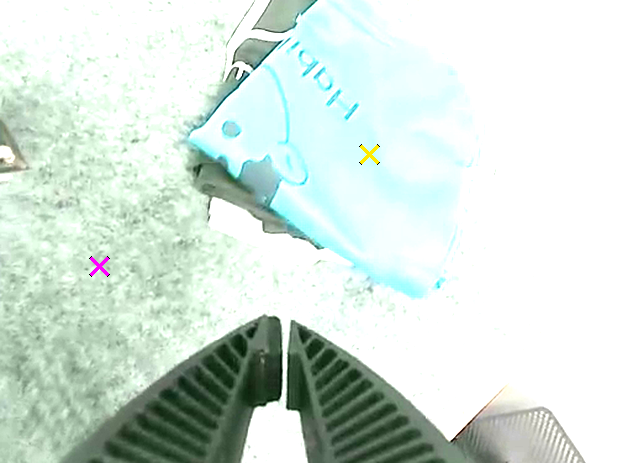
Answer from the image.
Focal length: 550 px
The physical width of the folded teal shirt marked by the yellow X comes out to 14.3 centimeters.
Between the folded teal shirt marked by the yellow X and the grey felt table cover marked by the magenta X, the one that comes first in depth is the grey felt table cover.
